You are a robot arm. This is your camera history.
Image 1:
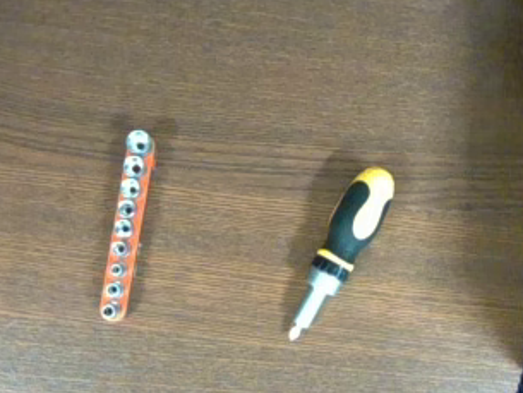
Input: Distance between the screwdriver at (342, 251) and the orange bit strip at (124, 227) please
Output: 13.5 cm
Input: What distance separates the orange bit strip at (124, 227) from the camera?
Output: 34.7 cm
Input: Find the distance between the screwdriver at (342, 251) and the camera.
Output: 34.2 cm
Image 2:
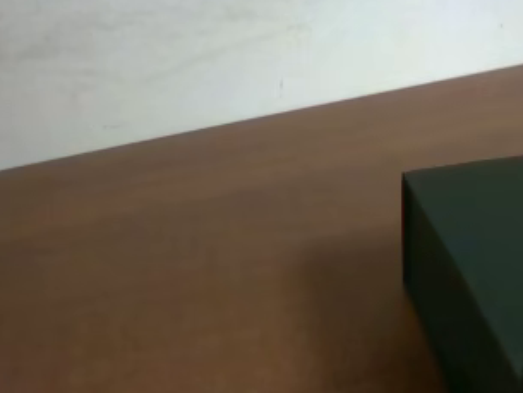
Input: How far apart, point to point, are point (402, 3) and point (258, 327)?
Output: 41.9 cm
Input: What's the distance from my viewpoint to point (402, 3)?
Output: 60.6 cm
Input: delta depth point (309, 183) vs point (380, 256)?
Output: 10.1 cm
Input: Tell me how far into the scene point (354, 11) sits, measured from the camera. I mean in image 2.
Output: 60.0 cm
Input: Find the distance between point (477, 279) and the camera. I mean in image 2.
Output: 24.3 cm
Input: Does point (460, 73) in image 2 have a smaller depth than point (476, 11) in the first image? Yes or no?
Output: No
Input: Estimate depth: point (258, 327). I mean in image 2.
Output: 35.2 cm
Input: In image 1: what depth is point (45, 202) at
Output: 36.6 cm
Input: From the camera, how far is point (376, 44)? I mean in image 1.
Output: 39.6 cm
